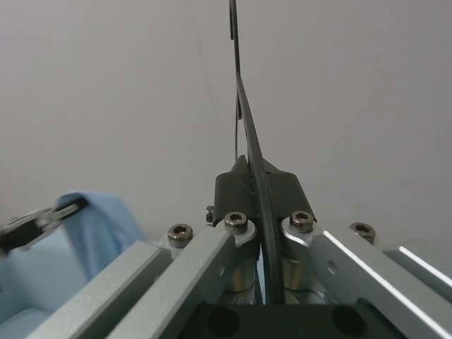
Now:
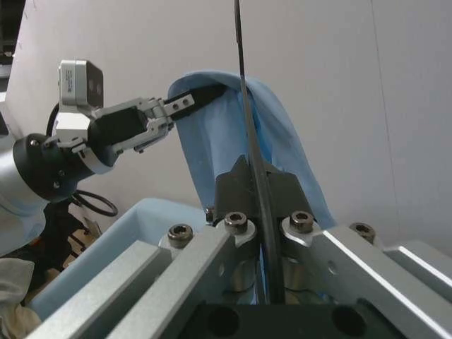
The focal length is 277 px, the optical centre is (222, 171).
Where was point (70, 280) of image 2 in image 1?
out of view
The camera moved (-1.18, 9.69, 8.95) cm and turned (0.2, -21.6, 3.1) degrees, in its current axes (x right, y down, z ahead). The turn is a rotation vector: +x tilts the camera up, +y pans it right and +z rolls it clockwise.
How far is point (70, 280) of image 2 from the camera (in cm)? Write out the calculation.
Same point in image 1: out of view, so can't triangulate
Depth by eye ≈ 83.1 cm
